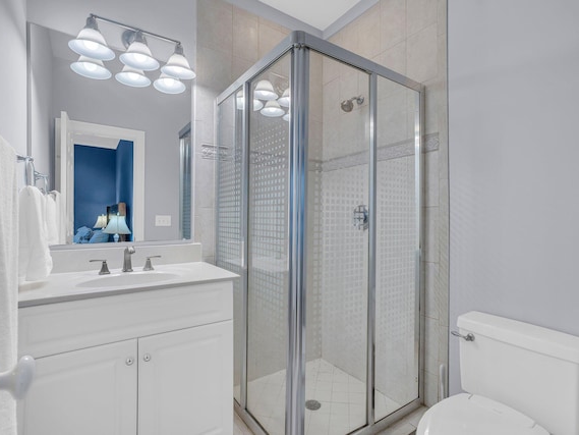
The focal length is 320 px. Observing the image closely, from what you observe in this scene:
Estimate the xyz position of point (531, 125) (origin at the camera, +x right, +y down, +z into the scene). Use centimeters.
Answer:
(106, -40, 136)

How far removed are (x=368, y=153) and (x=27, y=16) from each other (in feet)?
5.95

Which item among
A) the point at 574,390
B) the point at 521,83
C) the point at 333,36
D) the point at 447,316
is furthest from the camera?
the point at 333,36

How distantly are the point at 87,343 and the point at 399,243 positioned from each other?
1.56m

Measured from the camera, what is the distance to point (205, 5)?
2.03m

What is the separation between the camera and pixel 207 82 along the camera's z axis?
205cm

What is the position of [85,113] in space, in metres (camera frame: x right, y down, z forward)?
(-1.08, -0.55, 1.70)

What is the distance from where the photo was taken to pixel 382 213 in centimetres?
174

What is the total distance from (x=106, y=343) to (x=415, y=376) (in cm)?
168

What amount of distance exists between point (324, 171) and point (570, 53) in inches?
43.4

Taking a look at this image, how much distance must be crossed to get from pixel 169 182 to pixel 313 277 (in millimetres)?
1052

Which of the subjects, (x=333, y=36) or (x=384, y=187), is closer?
(x=384, y=187)

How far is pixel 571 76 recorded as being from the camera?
124 centimetres

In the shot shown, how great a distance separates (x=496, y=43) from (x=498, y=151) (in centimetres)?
52

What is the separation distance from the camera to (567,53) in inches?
49.4

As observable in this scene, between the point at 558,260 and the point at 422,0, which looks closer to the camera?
the point at 558,260

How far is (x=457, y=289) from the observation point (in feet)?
5.48

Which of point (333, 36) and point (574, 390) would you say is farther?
point (333, 36)

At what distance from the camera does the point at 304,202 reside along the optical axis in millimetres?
1428

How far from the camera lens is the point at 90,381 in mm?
1216

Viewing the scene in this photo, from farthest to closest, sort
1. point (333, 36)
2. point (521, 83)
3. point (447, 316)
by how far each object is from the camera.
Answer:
point (333, 36), point (447, 316), point (521, 83)

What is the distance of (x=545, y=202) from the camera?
1.32m

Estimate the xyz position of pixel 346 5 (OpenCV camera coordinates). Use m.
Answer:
(0.42, -1.54, 2.28)
